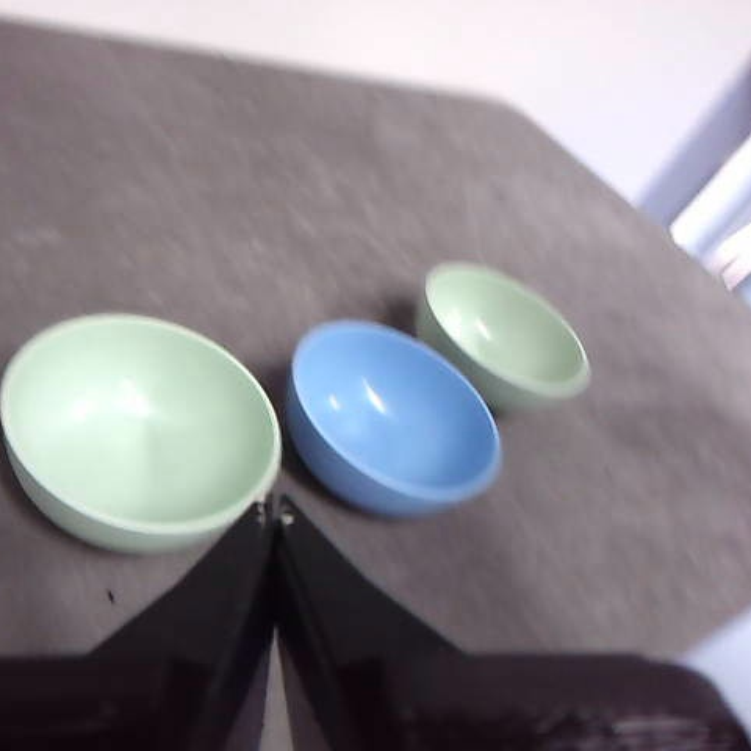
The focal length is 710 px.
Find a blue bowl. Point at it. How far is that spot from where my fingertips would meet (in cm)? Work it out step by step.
Where the fingertips would meet: at (278, 547), depth ≈ 12.3 cm
Blue bowl: at (395, 416), depth ≈ 48.6 cm
Ahead = object depth - fingertip depth = 48.6 - 12.3 = 36.3 cm
Right of the fingertips ≈ 8.3 cm
Down from the fingertips ≈ -0.2 cm
Distance = √(ahead² + right² + down²) = √(36.3² + 8.3² + (-0.2)²) = 37.2 cm
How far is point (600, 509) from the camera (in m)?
0.517
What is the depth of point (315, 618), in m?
0.087
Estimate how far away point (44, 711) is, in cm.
5.3
